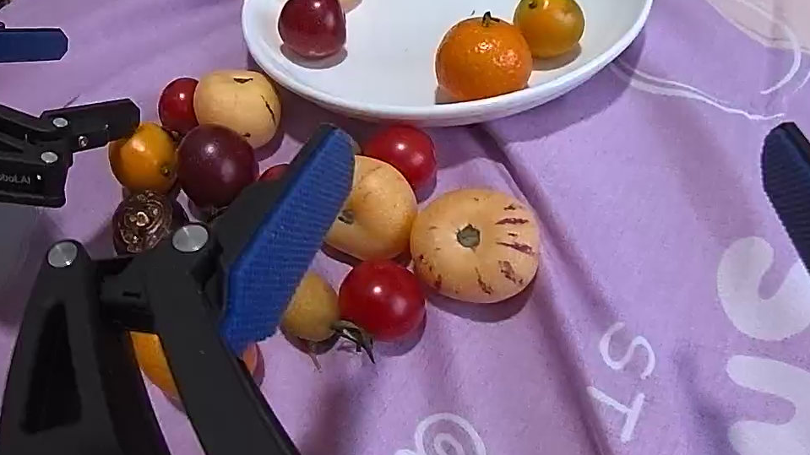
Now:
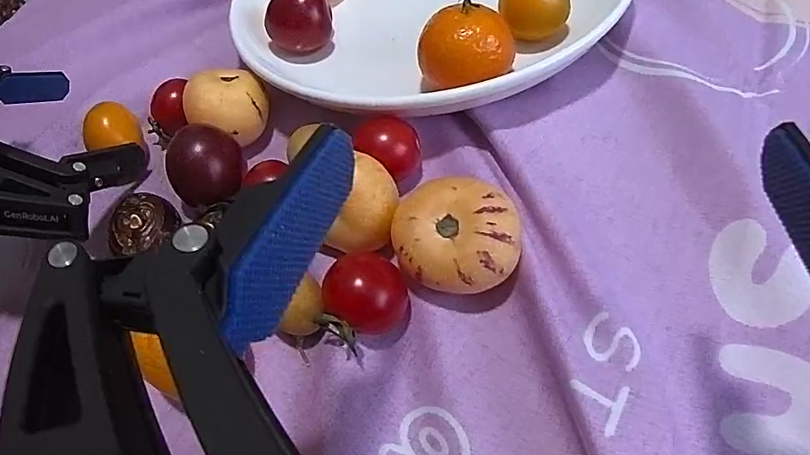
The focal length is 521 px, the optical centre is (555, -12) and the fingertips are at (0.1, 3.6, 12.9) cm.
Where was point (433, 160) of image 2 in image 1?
[448, 170]
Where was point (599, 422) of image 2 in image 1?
[615, 427]
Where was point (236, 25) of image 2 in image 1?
[248, 27]
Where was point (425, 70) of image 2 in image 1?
[443, 81]
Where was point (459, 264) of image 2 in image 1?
[479, 274]
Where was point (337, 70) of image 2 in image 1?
[349, 76]
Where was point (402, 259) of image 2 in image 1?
[420, 267]
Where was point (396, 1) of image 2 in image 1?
[410, 10]
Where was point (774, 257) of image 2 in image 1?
[780, 274]
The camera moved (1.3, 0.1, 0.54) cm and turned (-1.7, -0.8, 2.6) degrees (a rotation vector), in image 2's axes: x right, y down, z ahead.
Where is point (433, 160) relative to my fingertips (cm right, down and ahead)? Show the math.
In image 1: (448, 170)
Lens distortion: small
With the camera's turn undone = (448, 170) rotated by (1.7, 0.8, -2.6) degrees = (464, 157)
Disparity in x = 464 - 433 = 31 px
Pixels from centre = 464 - 555 = -91 px
Depth = (focal length × move right - pixels from centre × move ahead) / disparity = (521 × 1.3 - (-91) × 0.54) / 31 = (677.3 - (-49.14)) / 31 = 726.44 / 31 = 23.4 cm
Right of the camera ≈ -5.8 cm
Down from the camera ≈ 8.2 cm
From the fingertips = (right, down, depth) - fingertips = (-5.8, 8.2, 23.4) - (0.1, 3.6, 12.9) = (-5.9, 4.6, 10.5) cm
Would closing now pinch that exact spot? no
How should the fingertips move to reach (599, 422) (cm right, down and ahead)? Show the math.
In image 1: (615, 427)
Lens distortion: too large to triangulate
Depth ≈ 11.3 cm
Right of the camera ≈ 1.3 cm
Down from the camera ≈ 12.8 cm
From the fingertips = (right, down, depth) - fingertips = (1.3, 12.8, 11.3) - (0.1, 3.6, 12.9) = (1.2, 9.2, -1.6) cm
Would closing now pinch that exact spot? no
